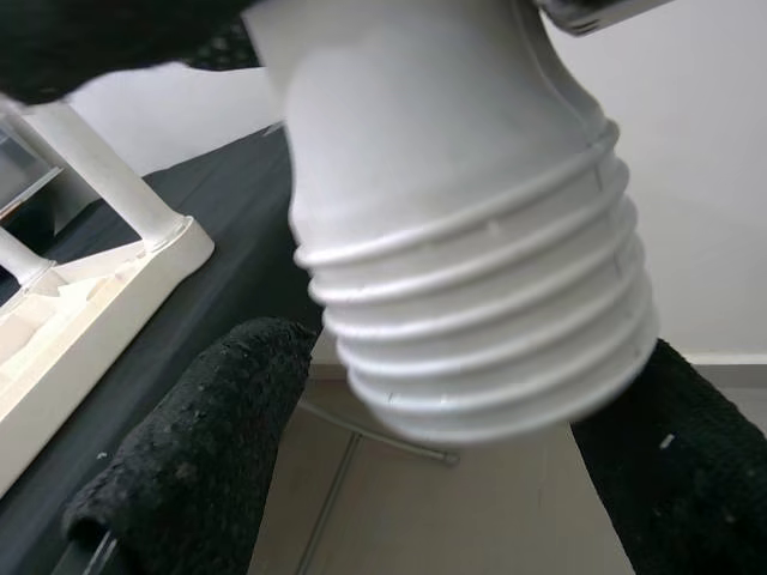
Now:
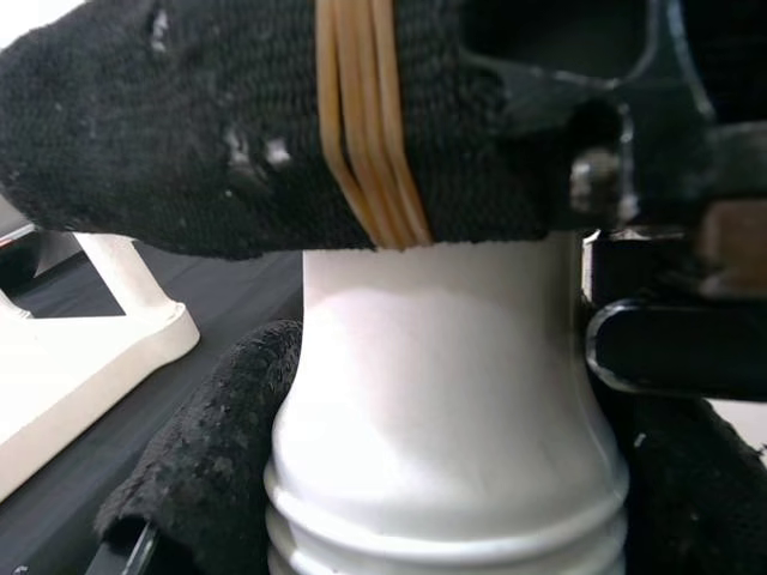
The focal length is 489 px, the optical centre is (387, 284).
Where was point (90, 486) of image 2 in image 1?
[144, 387]
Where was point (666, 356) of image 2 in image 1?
out of view
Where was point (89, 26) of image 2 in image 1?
out of view
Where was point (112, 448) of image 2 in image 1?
[155, 354]
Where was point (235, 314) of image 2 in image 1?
[244, 220]
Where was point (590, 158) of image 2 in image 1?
out of view
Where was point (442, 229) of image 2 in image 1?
out of view
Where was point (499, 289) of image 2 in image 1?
out of view
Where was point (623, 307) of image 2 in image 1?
out of view
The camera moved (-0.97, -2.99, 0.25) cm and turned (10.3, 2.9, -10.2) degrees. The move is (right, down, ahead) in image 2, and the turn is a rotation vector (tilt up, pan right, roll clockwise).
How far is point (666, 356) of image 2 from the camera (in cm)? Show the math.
In image 1: out of view, so can't triangulate
Estimated depth ≈ 5.6 cm
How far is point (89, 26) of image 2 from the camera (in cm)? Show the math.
In image 1: out of view, so can't triangulate
Estimated depth ≈ 5.3 cm
